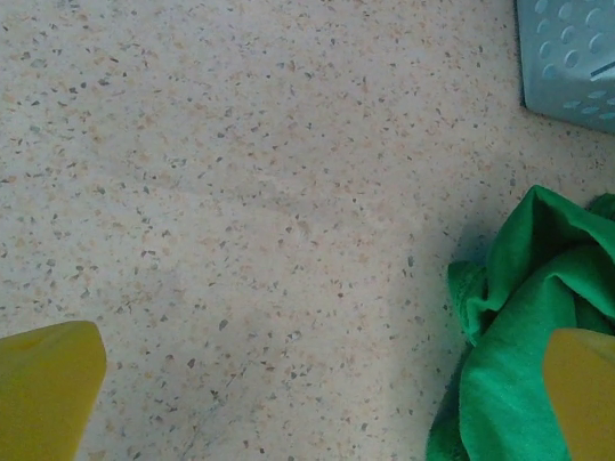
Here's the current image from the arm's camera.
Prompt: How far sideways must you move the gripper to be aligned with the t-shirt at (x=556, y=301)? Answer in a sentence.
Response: The left/right gap between the gripper fingers and the t-shirt at (x=556, y=301) measures 9.1 cm right.

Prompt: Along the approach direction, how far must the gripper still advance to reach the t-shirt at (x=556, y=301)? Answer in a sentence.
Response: Looking down the gripper's axis, the fingertips are behind the t-shirt at (x=556, y=301) by 6.7 cm.

